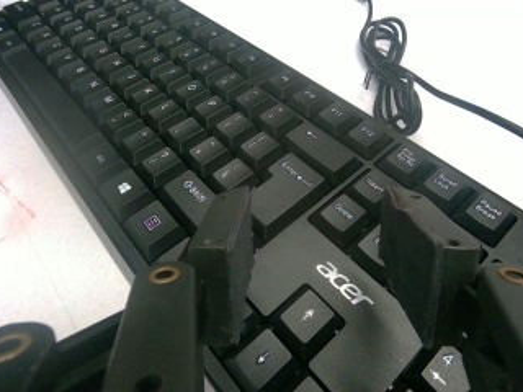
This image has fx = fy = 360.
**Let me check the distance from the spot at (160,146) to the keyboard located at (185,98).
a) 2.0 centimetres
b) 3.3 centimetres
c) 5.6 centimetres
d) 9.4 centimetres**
b

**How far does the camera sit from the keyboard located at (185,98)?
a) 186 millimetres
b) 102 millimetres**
a

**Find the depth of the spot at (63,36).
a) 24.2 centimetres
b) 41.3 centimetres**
a

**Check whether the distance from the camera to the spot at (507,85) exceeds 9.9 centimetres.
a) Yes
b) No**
a

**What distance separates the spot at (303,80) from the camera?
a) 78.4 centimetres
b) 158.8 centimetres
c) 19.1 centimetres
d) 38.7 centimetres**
c

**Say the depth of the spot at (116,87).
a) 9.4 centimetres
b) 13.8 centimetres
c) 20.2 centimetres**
c

